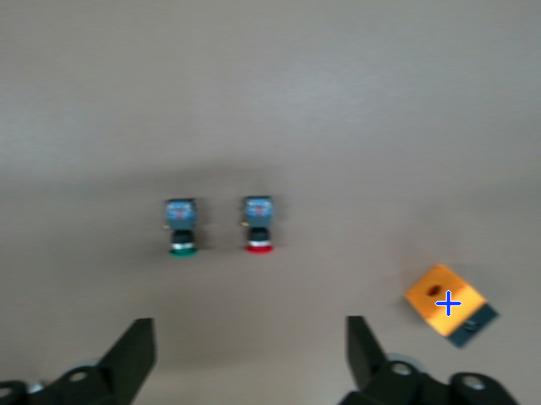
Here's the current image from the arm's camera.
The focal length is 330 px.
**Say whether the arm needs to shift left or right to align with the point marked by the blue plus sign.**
right

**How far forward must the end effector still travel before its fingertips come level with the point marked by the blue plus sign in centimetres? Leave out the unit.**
24.5

